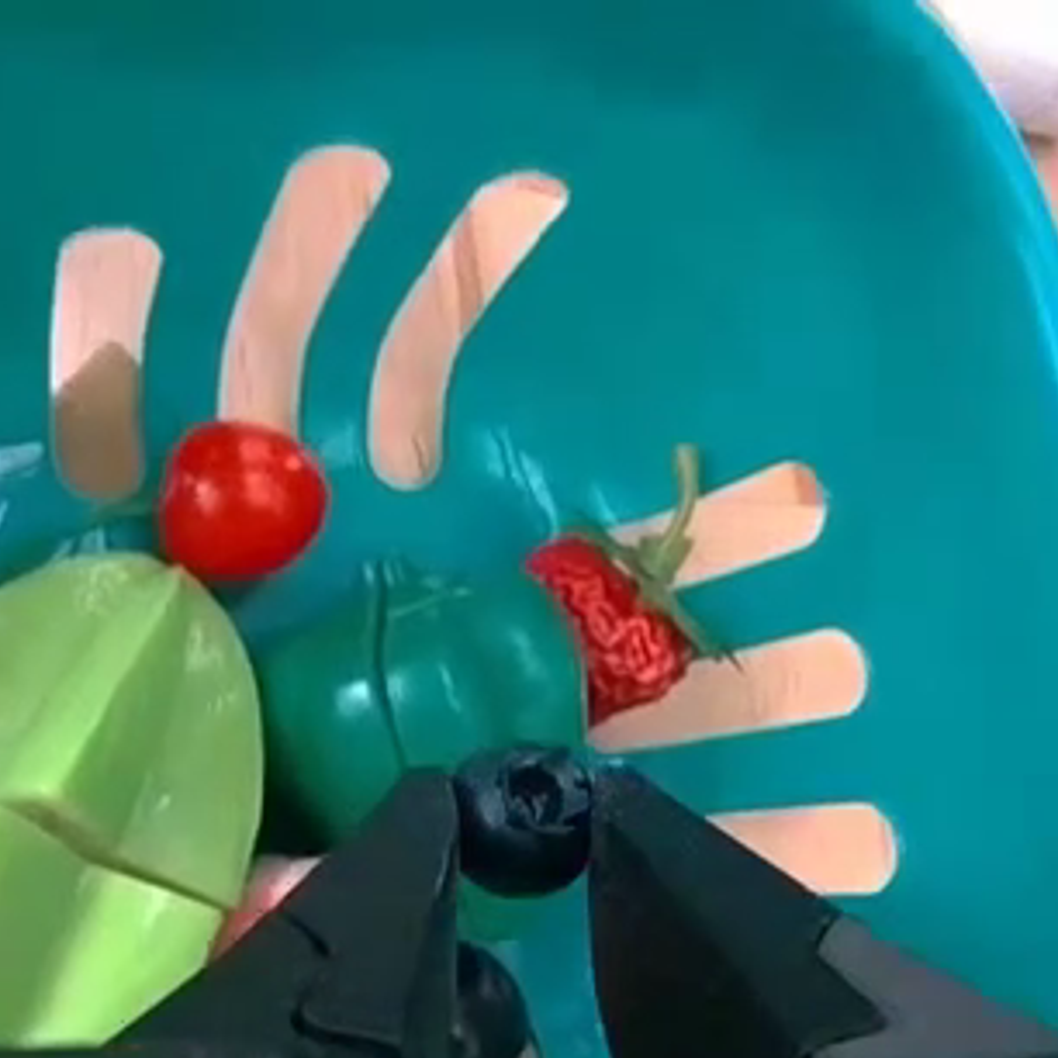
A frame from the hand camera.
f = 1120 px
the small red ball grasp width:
1.0 in.
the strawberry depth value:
6.7 in.
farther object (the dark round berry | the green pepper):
The green pepper.
